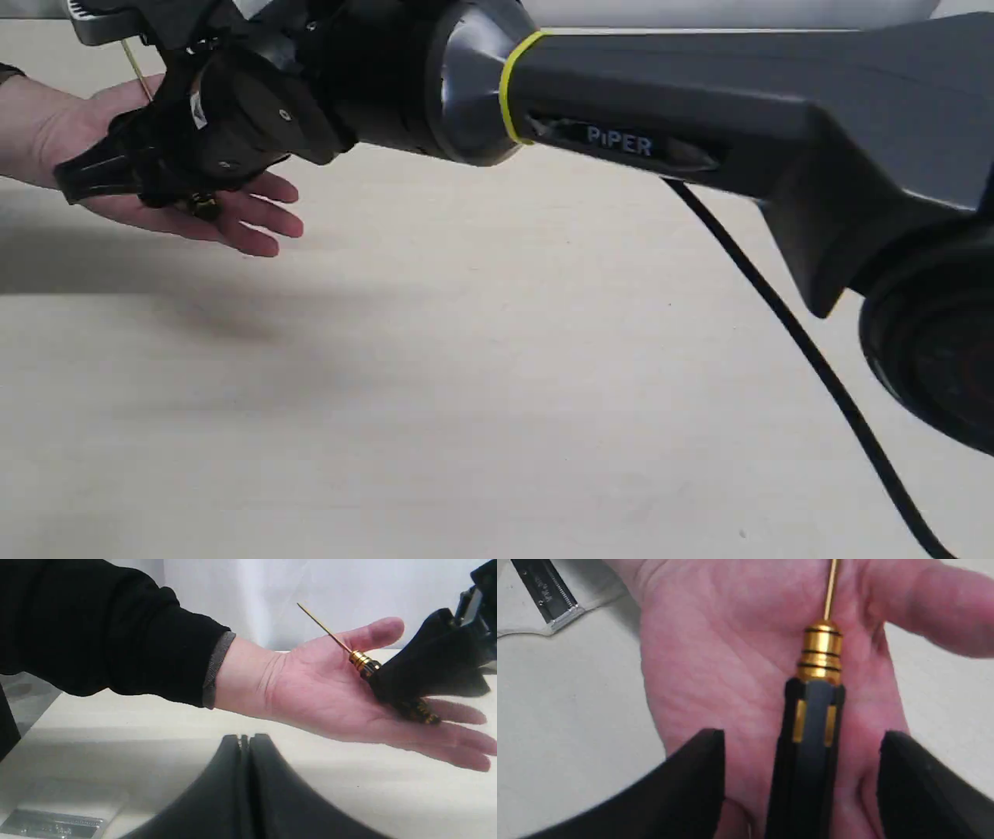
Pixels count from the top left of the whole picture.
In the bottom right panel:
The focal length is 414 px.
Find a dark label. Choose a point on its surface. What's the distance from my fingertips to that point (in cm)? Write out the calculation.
Where the fingertips would meet: pixel (801, 760), depth ≈ 12.1 cm
Dark label: pixel (543, 586), depth ≈ 35.1 cm
Forward = object depth - fingertip depth = 35.1 - 12.1 = 23.0 cm
Right of the fingertips ≈ -21.3 cm
Down from the fingertips ≈ -9.6 cm
Distance = √(forward² + right² + down²) = √(23.0² + (-21.3)² + (-9.6)²) = 32.8 cm
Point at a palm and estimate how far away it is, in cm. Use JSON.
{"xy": [720, 629], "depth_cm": 13.2}
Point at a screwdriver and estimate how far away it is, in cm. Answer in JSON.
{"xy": [817, 652], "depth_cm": 11.7}
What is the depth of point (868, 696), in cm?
12.7
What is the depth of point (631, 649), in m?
0.314
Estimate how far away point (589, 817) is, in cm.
7.0
